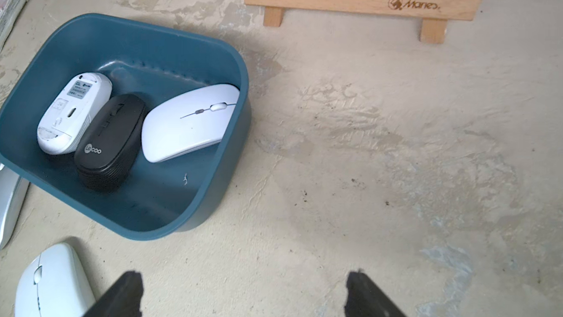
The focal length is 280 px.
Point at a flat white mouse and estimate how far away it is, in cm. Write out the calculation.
Position in the image: (189, 123)
Endpoints: (182, 94), (200, 148)
Size in pixels = sqrt((200 - 182)^2 + (148 - 94)^2) = 57 px
Real size ≈ 5.7 cm
Distance from the camera = focal length * real size / size in pixels = 280 * 5.7 / 57 = 28.0 cm
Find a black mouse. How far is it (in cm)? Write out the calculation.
Position in the image: (109, 141)
Endpoints: (87, 128), (137, 154)
Size in pixels = sqrt((137 - 87)^2 + (154 - 128)^2) = 56 px
Real size ≈ 5.9 cm
Distance from the camera = focal length * real size / size in pixels = 280 * 5.9 / 56 = 29.5 cm
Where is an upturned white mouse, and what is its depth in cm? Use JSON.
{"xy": [73, 113], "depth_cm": 30.5}
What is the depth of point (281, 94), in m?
0.289
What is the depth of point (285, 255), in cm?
23.2
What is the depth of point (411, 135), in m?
0.242
